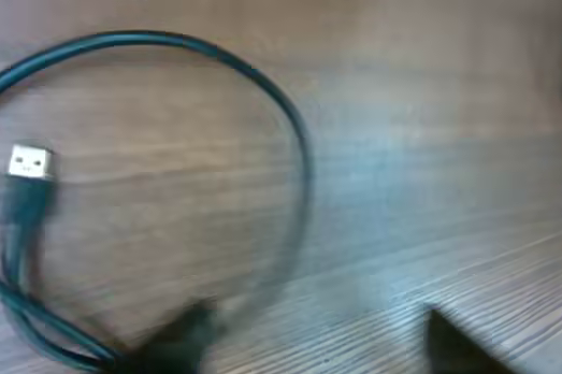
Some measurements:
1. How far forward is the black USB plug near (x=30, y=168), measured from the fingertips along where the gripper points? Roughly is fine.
0.07m more.
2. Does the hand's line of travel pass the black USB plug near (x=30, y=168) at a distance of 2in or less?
Nope
